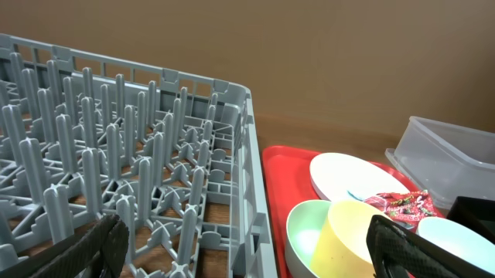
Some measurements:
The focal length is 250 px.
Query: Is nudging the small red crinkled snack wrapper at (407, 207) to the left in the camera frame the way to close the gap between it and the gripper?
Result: yes
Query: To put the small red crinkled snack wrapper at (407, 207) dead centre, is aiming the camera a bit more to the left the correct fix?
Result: no
